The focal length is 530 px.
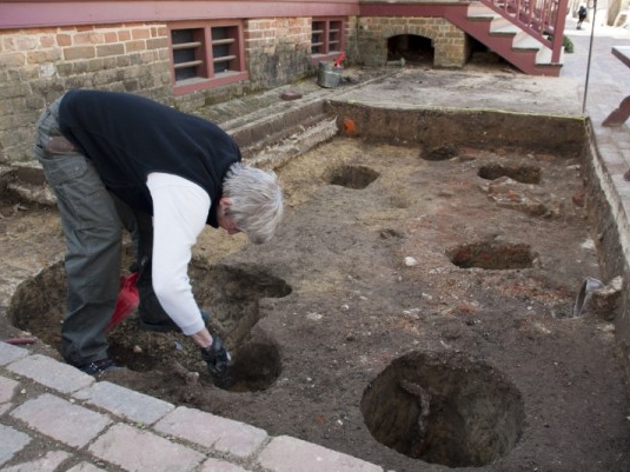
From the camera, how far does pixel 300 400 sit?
2.56 m

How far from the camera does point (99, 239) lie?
8.75 feet

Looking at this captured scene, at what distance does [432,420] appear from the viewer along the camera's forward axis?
10.0 ft

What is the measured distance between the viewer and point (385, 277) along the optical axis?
371 cm

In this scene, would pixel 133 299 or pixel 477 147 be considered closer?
pixel 133 299

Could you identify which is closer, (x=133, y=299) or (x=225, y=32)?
(x=133, y=299)

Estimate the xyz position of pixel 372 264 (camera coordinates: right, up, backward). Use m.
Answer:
(0.42, -0.21, -3.88)

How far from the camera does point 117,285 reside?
282 cm

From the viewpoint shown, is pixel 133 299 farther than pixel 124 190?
Yes

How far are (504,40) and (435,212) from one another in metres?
6.94

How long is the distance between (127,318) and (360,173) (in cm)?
348

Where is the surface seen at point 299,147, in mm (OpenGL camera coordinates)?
(-186, 1071, -6440)

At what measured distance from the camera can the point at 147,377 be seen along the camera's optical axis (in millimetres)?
2660

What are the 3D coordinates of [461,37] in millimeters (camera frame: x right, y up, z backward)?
(2890, 3940, -10538)

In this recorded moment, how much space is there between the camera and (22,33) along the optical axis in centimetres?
453

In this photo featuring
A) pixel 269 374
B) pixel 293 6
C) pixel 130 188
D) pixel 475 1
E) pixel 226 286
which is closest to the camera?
pixel 130 188

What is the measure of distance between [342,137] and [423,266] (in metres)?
3.99

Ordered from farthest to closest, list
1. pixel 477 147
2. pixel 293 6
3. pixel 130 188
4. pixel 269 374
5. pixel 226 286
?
pixel 293 6
pixel 477 147
pixel 226 286
pixel 269 374
pixel 130 188

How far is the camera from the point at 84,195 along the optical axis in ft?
8.44

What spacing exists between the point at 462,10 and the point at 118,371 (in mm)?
9947

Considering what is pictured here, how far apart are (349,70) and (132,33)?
18.3ft

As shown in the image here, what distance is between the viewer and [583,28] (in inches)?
1079

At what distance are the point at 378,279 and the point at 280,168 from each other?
8.86 ft
